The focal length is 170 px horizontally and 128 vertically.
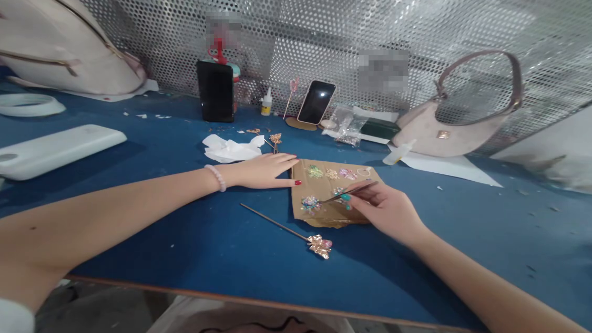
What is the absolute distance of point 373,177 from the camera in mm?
376

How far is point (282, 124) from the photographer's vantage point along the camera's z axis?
50.7 centimetres

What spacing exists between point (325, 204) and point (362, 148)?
309mm

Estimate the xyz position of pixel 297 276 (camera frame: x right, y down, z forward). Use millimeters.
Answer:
(1, 162, 178)

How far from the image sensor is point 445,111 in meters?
0.561

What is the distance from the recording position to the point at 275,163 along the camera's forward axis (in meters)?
0.301

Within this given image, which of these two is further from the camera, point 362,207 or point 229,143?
point 229,143

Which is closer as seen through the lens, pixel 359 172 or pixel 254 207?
pixel 254 207

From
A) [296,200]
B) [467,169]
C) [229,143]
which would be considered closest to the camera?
[296,200]

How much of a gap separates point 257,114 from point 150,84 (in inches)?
14.21

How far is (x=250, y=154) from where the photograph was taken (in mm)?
329

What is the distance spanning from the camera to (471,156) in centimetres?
69.6

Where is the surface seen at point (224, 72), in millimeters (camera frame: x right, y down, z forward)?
(-165, -287, 375)

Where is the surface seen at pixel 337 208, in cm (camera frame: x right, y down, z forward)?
(6.7, 9.1, 27.1)

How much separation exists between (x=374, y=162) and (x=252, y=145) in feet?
1.026

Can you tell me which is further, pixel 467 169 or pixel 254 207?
pixel 467 169

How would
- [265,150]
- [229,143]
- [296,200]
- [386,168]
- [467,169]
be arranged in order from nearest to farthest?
[296,200] → [229,143] → [265,150] → [386,168] → [467,169]

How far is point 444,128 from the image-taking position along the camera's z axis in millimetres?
515

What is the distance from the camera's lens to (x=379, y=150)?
0.516 m

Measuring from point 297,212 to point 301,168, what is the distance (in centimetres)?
12.4

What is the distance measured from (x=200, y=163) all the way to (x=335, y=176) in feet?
0.856

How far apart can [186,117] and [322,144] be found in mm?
370

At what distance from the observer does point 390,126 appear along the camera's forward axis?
543 millimetres
